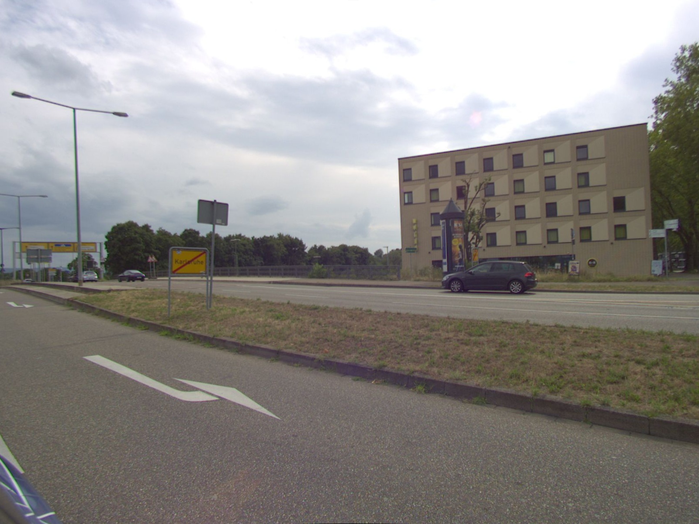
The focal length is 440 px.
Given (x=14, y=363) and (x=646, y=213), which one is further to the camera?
(x=646, y=213)

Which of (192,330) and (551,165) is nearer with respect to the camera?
(192,330)

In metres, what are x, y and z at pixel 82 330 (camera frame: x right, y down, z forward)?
(-6.43, 1.61, 10.62)

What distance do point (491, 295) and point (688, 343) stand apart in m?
13.0

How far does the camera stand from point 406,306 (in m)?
13.3

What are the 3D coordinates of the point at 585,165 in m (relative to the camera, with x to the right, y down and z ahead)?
(24.31, -9.63, 44.52)

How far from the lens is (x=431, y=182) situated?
51.2 meters

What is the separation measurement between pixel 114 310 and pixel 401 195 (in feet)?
139

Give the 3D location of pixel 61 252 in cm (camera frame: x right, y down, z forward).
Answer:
(-4898, -156, 7500)

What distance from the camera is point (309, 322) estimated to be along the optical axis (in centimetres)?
904

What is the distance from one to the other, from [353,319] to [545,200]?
43.2m

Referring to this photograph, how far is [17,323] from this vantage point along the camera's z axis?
12504 millimetres

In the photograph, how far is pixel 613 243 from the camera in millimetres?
43403

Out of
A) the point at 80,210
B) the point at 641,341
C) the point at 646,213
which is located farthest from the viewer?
the point at 646,213

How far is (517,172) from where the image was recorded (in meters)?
47.2

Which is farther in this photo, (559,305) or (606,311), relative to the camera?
(559,305)

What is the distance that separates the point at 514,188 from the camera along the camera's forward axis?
47.6m

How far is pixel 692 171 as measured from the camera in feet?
149

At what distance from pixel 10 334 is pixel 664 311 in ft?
51.6

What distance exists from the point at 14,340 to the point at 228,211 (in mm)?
5447

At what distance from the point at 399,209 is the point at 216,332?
4527cm

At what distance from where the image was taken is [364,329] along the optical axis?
314 inches

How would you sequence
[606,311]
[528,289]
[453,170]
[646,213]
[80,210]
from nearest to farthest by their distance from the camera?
[606,311] → [528,289] → [80,210] → [646,213] → [453,170]
